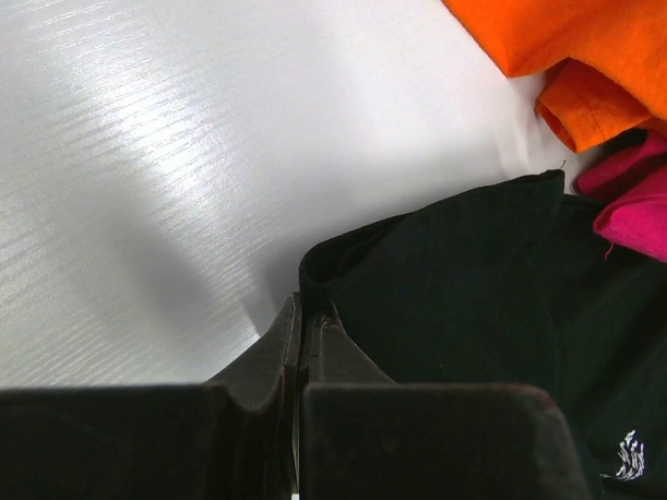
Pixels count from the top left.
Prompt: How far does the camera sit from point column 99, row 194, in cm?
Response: 13.6

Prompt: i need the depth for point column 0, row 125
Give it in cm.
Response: 12.4

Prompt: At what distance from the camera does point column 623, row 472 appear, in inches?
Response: 11.4

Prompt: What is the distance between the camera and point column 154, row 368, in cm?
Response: 14.9

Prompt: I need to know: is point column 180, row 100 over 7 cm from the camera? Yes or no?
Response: Yes.

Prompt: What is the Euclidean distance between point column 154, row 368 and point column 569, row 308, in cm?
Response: 22.2

